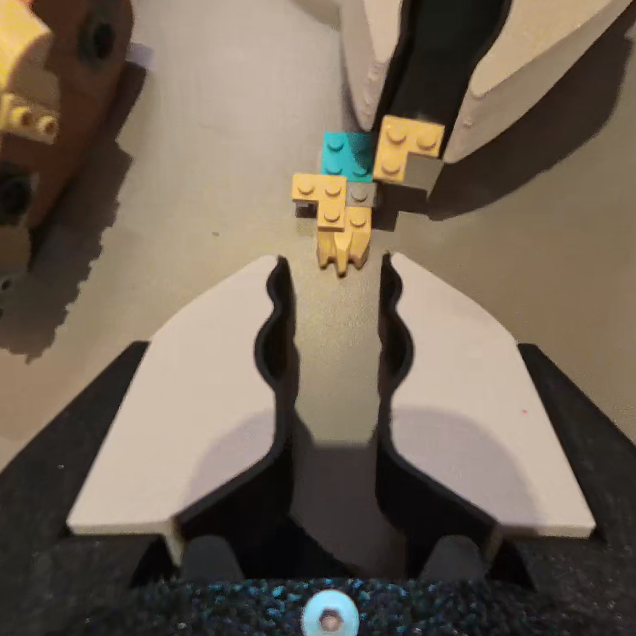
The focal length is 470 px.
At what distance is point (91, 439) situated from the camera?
7.5 centimetres

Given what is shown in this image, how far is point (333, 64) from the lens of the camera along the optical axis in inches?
6.20

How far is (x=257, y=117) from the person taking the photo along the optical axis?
15.5cm

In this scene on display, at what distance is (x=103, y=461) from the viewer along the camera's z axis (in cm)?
7.2

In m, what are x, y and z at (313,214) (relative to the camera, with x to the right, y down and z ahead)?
(-0.001, -0.034, 0.150)

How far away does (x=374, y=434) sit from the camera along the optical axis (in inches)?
5.54

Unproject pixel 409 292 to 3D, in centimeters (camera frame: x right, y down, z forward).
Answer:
(2.1, -0.6, 10.7)

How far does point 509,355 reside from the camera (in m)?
0.089

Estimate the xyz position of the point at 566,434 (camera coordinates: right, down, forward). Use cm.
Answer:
(4.0, 1.8, 7.4)

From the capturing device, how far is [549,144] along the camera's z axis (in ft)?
0.504

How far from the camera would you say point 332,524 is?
137mm

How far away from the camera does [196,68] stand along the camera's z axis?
157 mm
